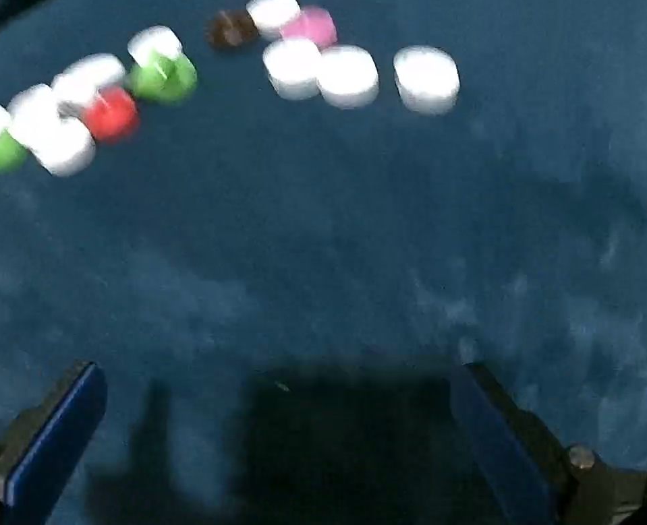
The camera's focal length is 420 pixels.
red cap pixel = (109, 115)
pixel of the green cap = (163, 78)
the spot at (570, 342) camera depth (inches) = 5.3
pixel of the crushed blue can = Not in this picture
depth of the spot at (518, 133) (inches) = 6.9
